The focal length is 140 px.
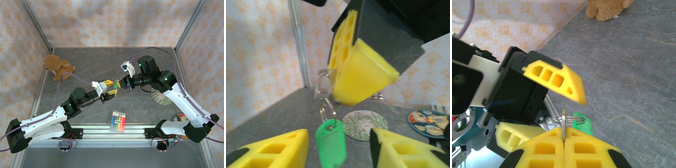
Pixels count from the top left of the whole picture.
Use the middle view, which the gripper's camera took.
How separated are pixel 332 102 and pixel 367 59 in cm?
3.5

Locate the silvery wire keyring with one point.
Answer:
(325, 104)

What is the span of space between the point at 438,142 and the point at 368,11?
0.533 metres

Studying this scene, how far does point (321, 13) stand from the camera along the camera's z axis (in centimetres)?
71.9

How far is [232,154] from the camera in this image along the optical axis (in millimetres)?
62

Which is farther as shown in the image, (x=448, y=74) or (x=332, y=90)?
(x=448, y=74)

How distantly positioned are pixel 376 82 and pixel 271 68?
2.430 feet

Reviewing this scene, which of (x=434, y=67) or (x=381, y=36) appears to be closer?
(x=381, y=36)

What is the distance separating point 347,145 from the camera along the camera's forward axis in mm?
458

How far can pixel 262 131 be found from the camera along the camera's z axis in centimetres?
55.1

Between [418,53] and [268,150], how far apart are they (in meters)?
0.109

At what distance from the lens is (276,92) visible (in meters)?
0.763

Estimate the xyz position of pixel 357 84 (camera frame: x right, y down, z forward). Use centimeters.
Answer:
(1.3, 0.0, 8.3)

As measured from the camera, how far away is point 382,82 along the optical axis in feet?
0.267

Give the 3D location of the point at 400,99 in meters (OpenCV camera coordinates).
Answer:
(0.327, 0.074, 0.695)

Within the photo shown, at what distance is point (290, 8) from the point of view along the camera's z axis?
0.760m

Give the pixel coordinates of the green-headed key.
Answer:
(331, 143)

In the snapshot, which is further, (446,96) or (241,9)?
(446,96)
